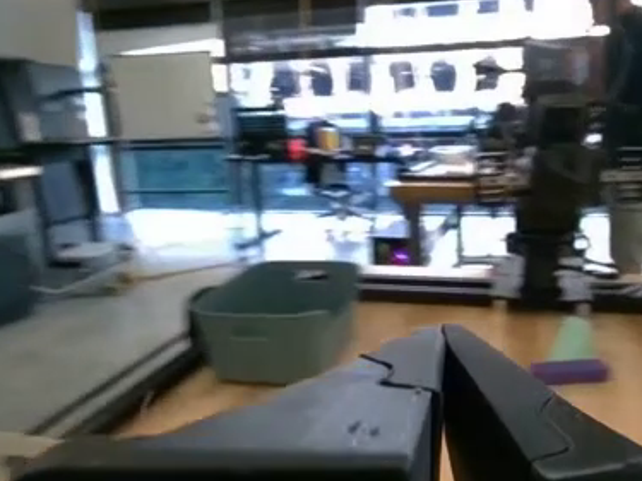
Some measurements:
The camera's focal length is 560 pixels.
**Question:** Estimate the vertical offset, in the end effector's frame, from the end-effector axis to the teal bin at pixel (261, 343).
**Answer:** 20.7 centimetres down

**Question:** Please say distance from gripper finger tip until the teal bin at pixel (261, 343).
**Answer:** 44.9 centimetres

